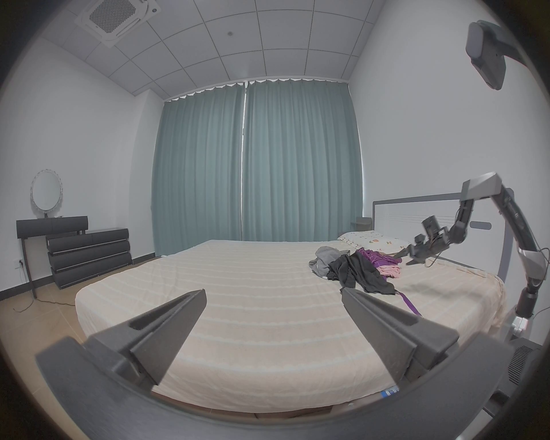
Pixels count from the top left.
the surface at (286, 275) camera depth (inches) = 29.2
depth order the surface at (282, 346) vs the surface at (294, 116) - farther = surface at (294, 116)
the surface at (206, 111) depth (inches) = 76.6
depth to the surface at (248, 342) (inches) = 12.4
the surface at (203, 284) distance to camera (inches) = 24.2
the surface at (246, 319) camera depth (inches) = 16.0
